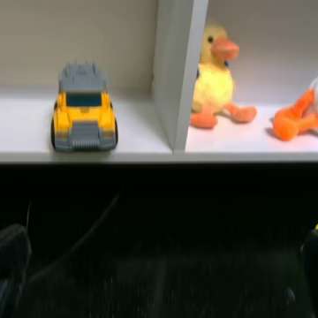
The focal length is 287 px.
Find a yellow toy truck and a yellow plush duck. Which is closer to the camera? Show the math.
Yellow toy truck: at (84, 117), depth: about 26.1 cm
Yellow plush duck: at (216, 79), depth: about 35.3 cm
Compare the depths: 26.1 < 35.3
Answer: yellow toy truck
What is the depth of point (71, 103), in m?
0.264
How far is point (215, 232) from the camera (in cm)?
34.0
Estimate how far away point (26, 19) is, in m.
0.381
